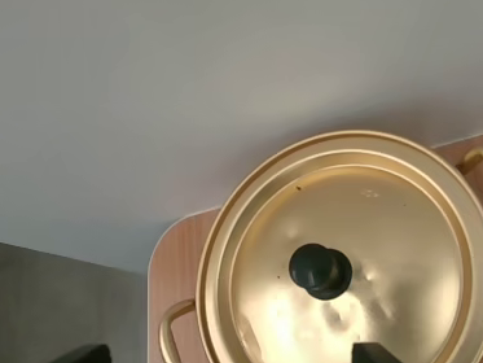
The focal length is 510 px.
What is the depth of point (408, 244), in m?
0.259
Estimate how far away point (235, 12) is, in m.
0.208
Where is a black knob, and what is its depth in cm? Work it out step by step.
Pixel: (319, 271)
Opposite edges: (312, 295), (328, 248)
Apparent size = sqrt((328 - 312)**2 + (295 - 248)**2) = 50 px
True size ~ 2.6 cm
Depth = focal length * true size / apparent size = 510 * 2.6 / 50 = 26.5 cm
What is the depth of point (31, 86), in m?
0.242
